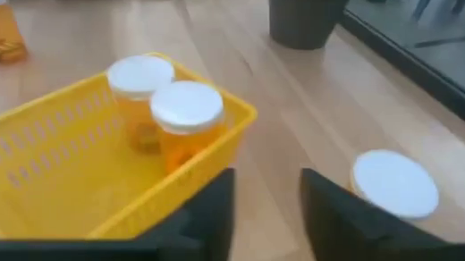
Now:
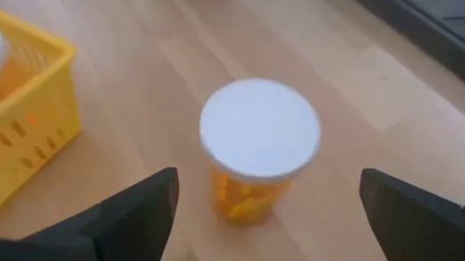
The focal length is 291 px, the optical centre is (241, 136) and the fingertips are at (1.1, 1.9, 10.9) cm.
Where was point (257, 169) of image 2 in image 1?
[401, 211]
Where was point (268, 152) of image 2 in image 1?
[407, 200]
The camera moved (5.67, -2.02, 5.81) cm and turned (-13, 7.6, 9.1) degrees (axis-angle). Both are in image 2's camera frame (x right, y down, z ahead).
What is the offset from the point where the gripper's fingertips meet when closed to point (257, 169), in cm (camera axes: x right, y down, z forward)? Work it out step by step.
Same point in image 1: (401, 211)
Lens distortion: small
Without the rotation = (401, 211) rotated by (13, -7.6, -9.1) degrees = (355, 120)
Shift in x = 355 - 257 = 98 px
Pixels from centre = 355 - 241 = 114 px
Depth = (focal length · move right - pixels from centre · move ahead) / shift = (291 · 5.67 - 114 · 5.81) / 98 = (1649.97 - 662.34) / 98 = 987.63 / 98 = 10.1 cm
Right of the camera = (x - centre x) · depth / focal length = (257 - 241) · 10.1 / 291 = 0.6 cm
Down from the camera = (y - centre y) · depth / focal length = (169 - 136) · 10.1 / 291 = 1.1 cm
Offset = (right, down, depth) - fingertips = (0.6, 1.1, 10.1) - (1.1, 1.9, 10.9) = (-0.5, -0.8, -0.8) cm
Between the fingers? yes
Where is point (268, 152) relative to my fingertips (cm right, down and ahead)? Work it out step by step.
Same point in image 1: (407, 200)
Lens distortion: small
Without the rotation = (407, 200) rotated by (13, -7.6, -9.1) degrees = (360, 109)
Shift in x = 360 - 268 = 92 px
Pixels from centre = 360 - 241 = 119 px
Depth = (focal length · move right - pixels from centre · move ahead) / shift = (291 · 5.67 - 119 · 5.81) / 92 = (1649.97 - 691.39) / 92 = 958.58 / 92 = 10.4 cm
Right of the camera = (x - centre x) · depth / focal length = (268 - 241) · 10.4 / 291 = 1.0 cm
Down from the camera = (y - centre y) · depth / focal length = (152 - 136) · 10.4 / 291 = 0.6 cm
Offset = (right, down, depth) - fingertips = (1.0, 0.6, 10.4) - (1.1, 1.9, 10.9) = (-0.1, -1.3, -0.5) cm
Between the fingers? maybe
